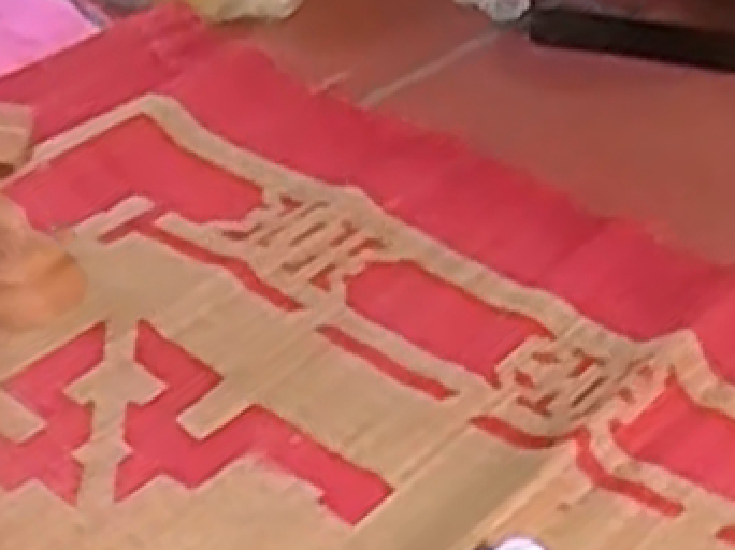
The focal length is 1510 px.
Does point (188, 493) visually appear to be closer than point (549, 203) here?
Yes

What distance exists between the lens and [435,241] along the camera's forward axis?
4.150 feet

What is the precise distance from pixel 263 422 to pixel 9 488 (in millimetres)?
188

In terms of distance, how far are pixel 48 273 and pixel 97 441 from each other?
159 mm

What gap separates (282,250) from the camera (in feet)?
4.13

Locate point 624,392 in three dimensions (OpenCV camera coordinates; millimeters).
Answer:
(186, 85, 1108)

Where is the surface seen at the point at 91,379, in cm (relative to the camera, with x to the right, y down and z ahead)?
(-20.8, 7.8, 112.7)

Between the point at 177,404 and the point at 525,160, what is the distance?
43.3 cm

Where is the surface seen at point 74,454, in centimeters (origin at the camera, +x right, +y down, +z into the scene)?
(-20.8, 12.7, 106.1)

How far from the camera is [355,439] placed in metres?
1.08

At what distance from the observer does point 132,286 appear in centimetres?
120.4

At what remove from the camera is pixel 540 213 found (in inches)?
51.26

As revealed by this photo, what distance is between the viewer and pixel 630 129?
1450 millimetres

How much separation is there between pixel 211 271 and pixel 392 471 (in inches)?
10.26

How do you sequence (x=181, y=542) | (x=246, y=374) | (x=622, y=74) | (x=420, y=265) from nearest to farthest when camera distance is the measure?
(x=181, y=542) < (x=246, y=374) < (x=420, y=265) < (x=622, y=74)

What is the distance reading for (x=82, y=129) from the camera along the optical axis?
1.40 m

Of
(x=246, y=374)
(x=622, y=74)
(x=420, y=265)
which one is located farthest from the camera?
(x=622, y=74)

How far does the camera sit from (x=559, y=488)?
1.04m

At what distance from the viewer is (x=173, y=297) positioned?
3.903 ft

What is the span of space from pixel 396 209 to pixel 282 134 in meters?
0.14

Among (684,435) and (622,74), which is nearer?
(684,435)

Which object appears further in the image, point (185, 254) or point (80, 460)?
point (185, 254)

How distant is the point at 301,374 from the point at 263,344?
0.144 ft
